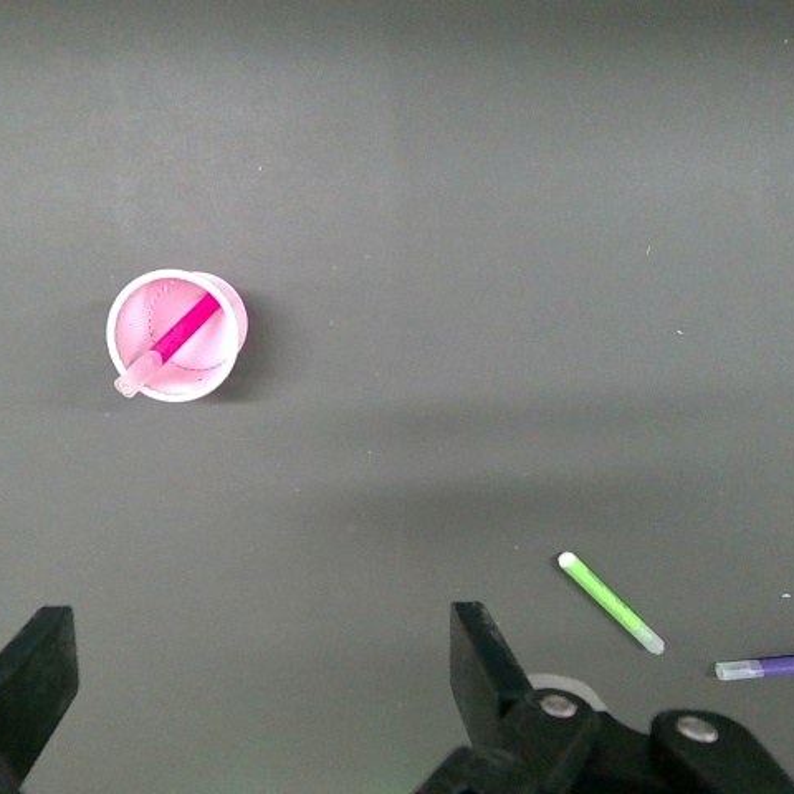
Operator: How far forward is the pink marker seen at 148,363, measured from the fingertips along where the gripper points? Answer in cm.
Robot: approx. 28.5 cm
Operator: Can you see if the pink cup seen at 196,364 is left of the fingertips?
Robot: yes
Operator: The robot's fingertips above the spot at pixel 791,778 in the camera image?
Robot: yes
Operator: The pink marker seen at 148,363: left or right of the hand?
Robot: left
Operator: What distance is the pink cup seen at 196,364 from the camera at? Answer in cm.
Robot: approx. 53.2 cm
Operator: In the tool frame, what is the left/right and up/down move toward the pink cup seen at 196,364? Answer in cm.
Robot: left by 8.2 cm, up by 6.2 cm
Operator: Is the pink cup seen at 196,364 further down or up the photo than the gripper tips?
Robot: up
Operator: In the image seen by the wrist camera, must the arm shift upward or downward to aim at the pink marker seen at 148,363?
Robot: up
